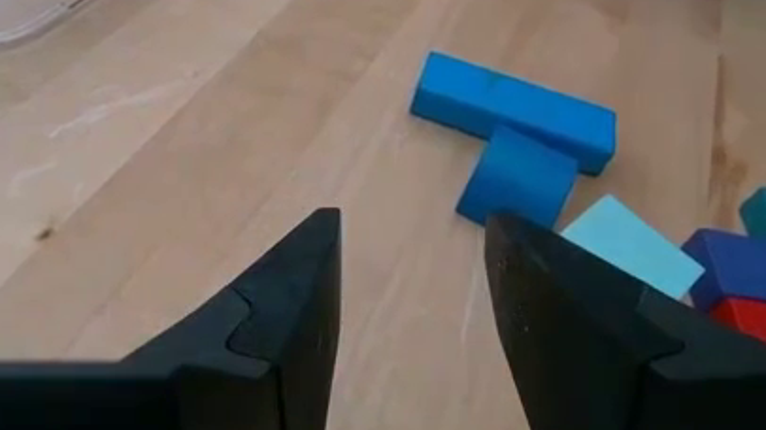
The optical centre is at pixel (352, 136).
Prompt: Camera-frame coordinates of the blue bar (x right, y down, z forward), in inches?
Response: (2.4, -0.4, 8.8)

